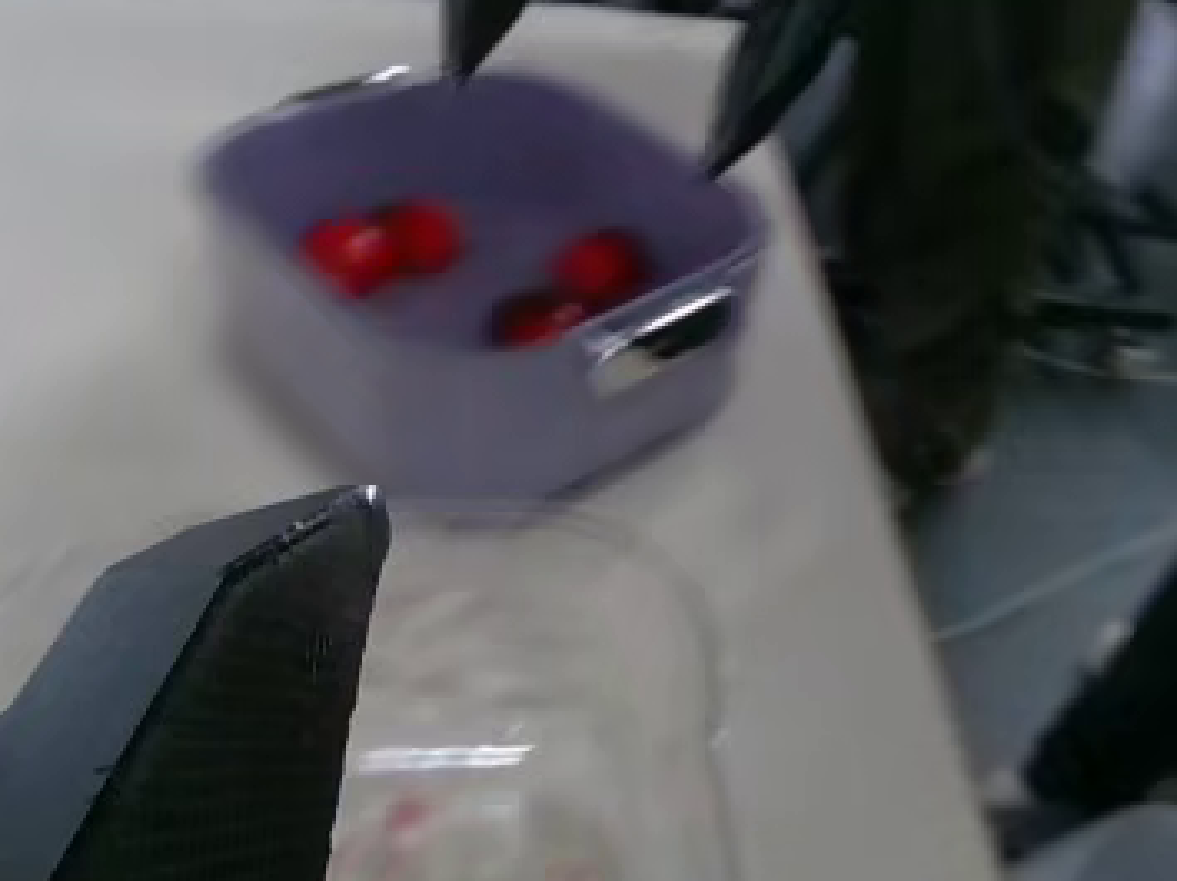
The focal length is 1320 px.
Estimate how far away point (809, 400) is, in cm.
46.9
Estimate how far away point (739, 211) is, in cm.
42.8
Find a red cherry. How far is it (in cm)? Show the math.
Position in the image: (354, 251)
Edge pixels: (323, 223), (384, 284)
Span in the image = √((384 - 323)² + (284 - 223)²) = 86 px
Physical span ≈ 2.9 cm
Distance from the camera = focal length · physical span / span in the image = 1320 · 2.9 / 86 = 44.5 cm
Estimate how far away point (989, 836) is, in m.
0.344
